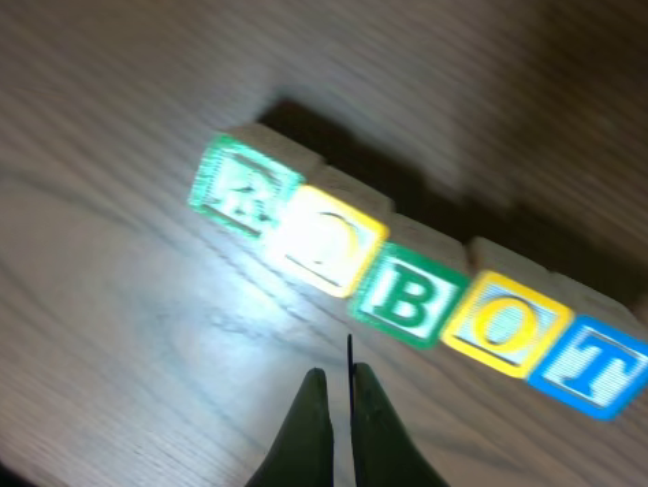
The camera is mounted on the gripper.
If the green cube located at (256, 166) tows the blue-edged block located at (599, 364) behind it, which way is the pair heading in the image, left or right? left
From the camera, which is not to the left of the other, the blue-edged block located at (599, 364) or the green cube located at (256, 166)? the blue-edged block
